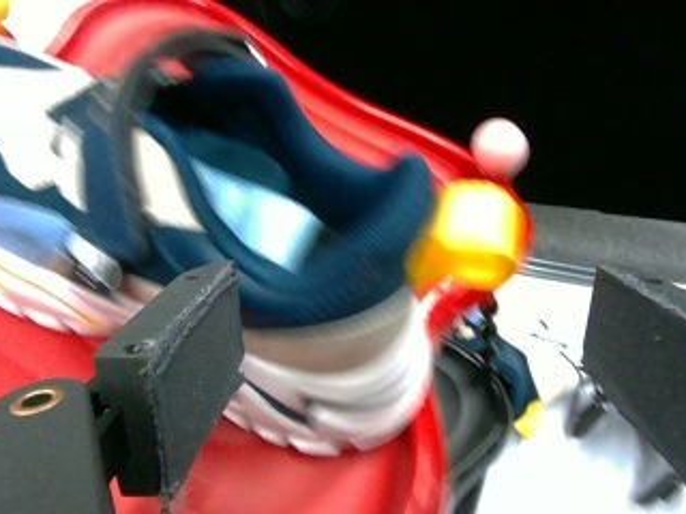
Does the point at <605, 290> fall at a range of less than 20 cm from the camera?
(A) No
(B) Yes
B
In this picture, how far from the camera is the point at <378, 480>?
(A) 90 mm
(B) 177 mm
B
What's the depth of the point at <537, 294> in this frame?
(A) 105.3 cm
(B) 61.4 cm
B
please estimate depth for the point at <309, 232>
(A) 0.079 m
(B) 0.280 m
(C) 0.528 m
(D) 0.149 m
D
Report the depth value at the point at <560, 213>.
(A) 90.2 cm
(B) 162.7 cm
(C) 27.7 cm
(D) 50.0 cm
B
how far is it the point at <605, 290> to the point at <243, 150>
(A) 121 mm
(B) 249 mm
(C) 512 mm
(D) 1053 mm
A
